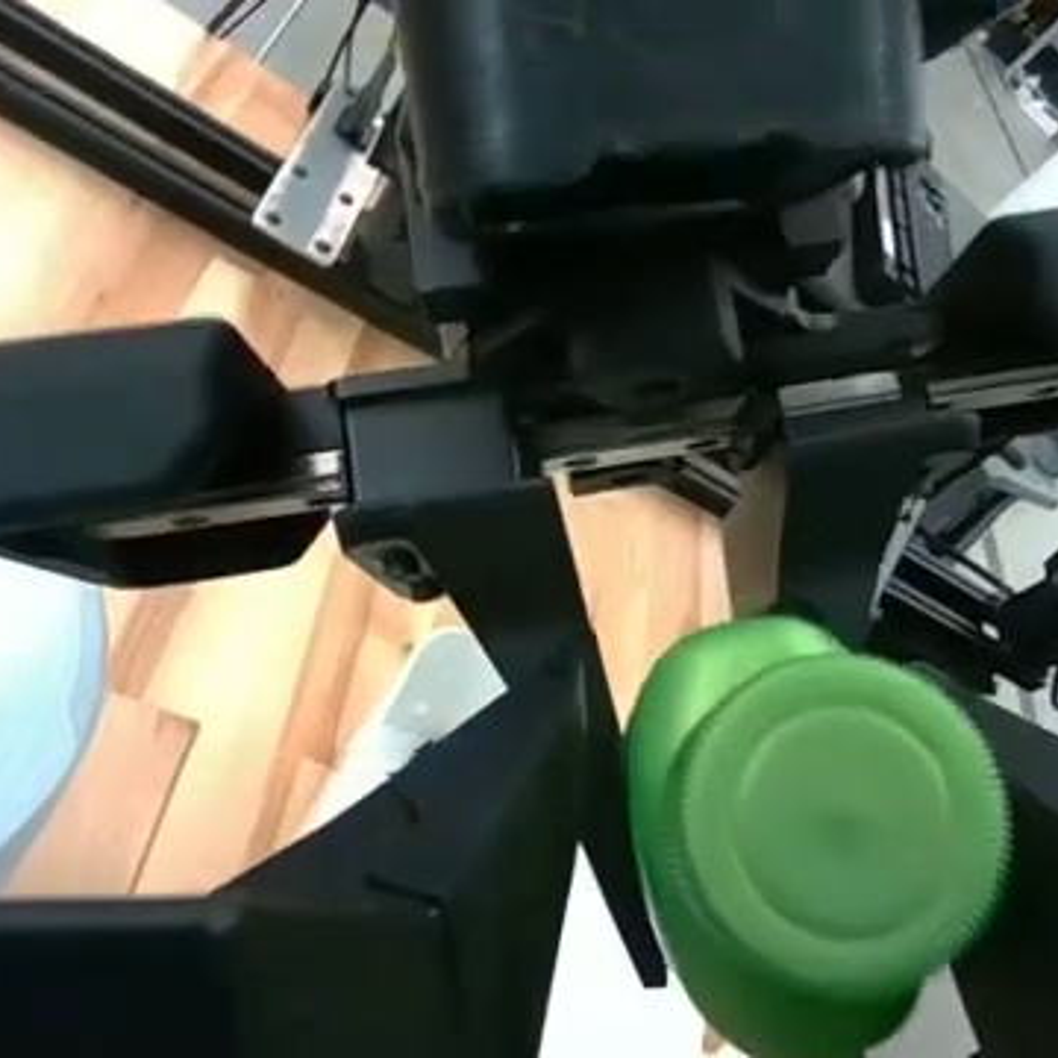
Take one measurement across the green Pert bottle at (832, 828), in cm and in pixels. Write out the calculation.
Physical size ~ 2.8 cm
Opposite edges: (644, 876), (1000, 787)
Size in pixels = sqrt((1000 - 644)**2 + (876 - 787)**2) = 367 px
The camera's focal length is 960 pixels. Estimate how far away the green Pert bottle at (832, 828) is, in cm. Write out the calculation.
Distance from the camera = focal length * physical size / size in pixels = 960 * 2.8 / 367 = 7.3 cm
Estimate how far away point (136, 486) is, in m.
0.115
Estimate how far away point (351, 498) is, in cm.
12.5
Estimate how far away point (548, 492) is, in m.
0.122
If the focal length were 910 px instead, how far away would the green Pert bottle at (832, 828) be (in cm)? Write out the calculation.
Distance from the camera = focal length * physical size / size in pixels = 910 * 2.8 / 367 = 6.9 cm
